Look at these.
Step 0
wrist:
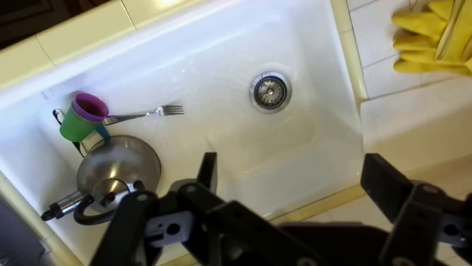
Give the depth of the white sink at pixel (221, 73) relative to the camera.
66.5 cm
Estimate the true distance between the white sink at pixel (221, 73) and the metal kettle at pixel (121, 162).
31.4 cm
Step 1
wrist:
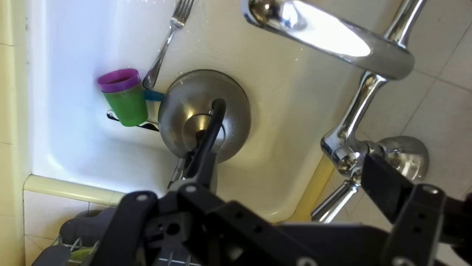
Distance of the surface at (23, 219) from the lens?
49.5 cm
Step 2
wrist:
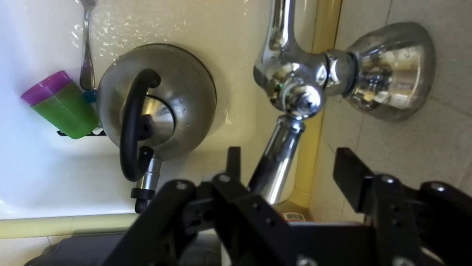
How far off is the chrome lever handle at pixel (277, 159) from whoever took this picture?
14.7 cm
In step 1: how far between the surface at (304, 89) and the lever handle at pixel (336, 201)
33.9 cm
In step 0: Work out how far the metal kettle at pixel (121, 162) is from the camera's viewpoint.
62.2 cm
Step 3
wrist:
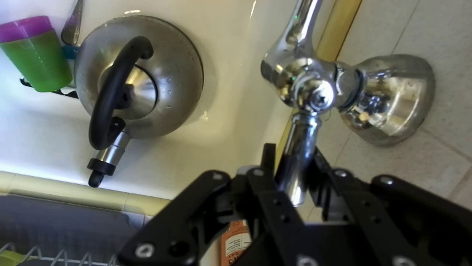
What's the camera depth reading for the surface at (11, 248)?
34.0 cm
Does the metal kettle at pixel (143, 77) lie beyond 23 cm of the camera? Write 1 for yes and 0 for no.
1
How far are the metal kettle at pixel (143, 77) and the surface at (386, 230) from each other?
32.6 cm
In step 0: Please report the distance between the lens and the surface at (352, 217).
58.7 cm
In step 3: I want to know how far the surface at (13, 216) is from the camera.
34.4 cm
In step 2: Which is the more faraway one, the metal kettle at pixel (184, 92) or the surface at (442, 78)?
the metal kettle at pixel (184, 92)
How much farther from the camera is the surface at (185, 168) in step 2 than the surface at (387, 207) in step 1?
35.7 cm
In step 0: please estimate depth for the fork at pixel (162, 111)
68.4 cm
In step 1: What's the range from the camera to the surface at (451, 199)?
11.7 cm
